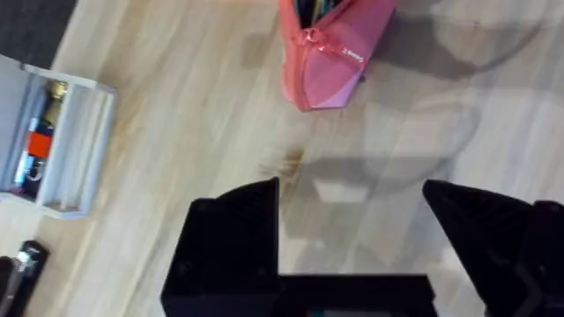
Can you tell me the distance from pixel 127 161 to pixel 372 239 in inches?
13.16

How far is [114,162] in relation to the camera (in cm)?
44.6

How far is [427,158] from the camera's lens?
0.347 m

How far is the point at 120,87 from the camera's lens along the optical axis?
17.78 inches

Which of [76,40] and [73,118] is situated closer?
[73,118]

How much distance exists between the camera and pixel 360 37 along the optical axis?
0.323 m

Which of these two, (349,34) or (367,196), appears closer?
(349,34)

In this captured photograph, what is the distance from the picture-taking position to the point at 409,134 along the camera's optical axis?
0.354 m

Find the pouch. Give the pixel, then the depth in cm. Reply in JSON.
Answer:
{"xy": [330, 53], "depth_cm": 30.4}

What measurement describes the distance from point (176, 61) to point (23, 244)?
0.344 metres

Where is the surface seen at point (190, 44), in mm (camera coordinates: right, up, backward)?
(-119, 157, -429)

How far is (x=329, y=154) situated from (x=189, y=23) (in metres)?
0.260

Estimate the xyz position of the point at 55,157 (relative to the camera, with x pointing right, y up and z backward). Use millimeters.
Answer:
(-294, 6, -422)

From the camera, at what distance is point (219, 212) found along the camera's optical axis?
0.154 metres

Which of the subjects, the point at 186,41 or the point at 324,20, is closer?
the point at 324,20

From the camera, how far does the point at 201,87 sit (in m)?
0.421

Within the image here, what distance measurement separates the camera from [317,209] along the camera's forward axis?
0.372m

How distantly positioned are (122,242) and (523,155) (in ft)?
1.595
